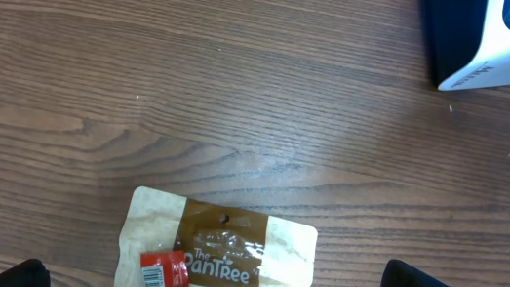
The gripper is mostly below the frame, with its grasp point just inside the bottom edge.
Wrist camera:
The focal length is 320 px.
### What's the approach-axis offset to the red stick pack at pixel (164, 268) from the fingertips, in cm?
10.3cm

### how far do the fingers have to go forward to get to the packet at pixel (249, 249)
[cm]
12.1cm

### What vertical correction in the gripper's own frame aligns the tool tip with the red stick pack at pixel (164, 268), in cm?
down: 9.6cm

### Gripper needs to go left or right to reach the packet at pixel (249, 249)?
right

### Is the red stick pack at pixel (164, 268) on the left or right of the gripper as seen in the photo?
left

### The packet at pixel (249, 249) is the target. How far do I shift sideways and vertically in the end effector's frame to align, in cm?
right: 3.1cm; down: 9.4cm

